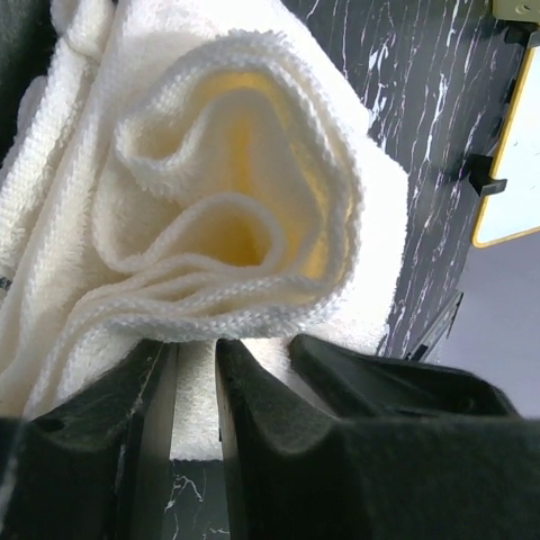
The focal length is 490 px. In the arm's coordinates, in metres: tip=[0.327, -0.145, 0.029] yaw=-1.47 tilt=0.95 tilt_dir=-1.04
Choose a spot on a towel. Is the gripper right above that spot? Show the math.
Towel: at (192, 219)
Going straight down, the gripper lands at: (151, 315)
Error right in the picture ≈ -0.014 m (as if seen from straight overhead; perspective puts the point's pixel right of the landing spot)
Error up in the picture ≈ 0.047 m
Picture right, in the arm's axes = (cos(yaw), sin(yaw)) = (cos(-1.47), sin(-1.47)) = (0.101, -0.995)
Picture up, in the arm's axes = (-sin(yaw), cos(yaw)) = (0.995, 0.101)
Move = error right × picture right + error up × picture up = -0.014 × (0.101, -0.995) + 0.047 × (0.995, 0.101) = (0.045, 0.019) m
Target = tip + move = (0.327, -0.145) + (0.045, 0.019) = (0.372, -0.126) m
Distance to move = √(0.045² + 0.019²) = 0.049 m
Lined up (within 0.02 m)? 0.049 ≥ 0.02, so no
